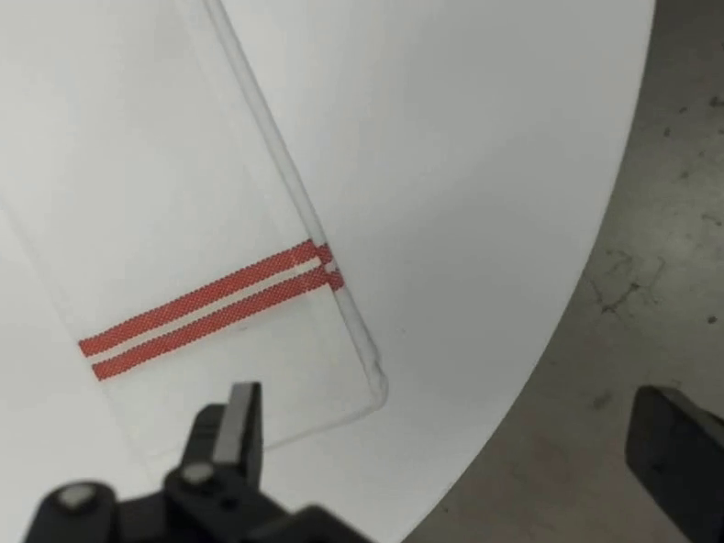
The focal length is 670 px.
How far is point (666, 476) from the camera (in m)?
0.145
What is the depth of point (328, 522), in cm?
9.7
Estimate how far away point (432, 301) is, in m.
0.350
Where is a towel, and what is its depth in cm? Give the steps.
Pixel: (96, 155)
Edge pixels: (32, 256), (274, 129)
Span in the image = sqrt((274 - 32)^2 + (256 - 129)^2) = 273 px
Real span ≈ 13.8 cm
Depth = focal length * real span / span in the image = 670 * 13.8 / 273 = 33.9 cm
